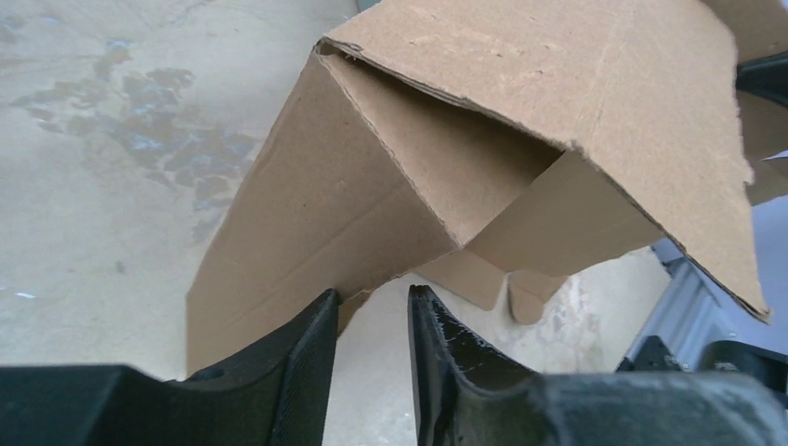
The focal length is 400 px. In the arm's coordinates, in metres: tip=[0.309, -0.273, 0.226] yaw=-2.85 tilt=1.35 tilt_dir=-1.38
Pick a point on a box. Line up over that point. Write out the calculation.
Box: at (466, 101)
Spot straight below the gripper: (378, 292)
Offset right in the picture ~ -0.010 m (measured parallel to the ground, though from here the point appears right of the landing spot)
Offset up in the picture ~ 0.026 m
Picture right, in the arm's axes = (cos(yaw), sin(yaw)) = (cos(-2.85), sin(-2.85)) = (-0.958, -0.287)
Picture up, in the arm's axes = (-sin(yaw), cos(yaw)) = (0.287, -0.958)
Move = offset right * picture right + offset up * picture up = -0.010 * (-0.958, -0.287) + 0.026 * (0.287, -0.958) = (0.017, -0.022) m
Goal = tip + move = (0.309, -0.273) + (0.017, -0.022) = (0.326, -0.295) m
Distance to move = sqrt(0.017**2 + (-0.022)**2) = 0.028 m
Lined up before moving (within 0.02 m)? 0.028 >= 0.02, so no
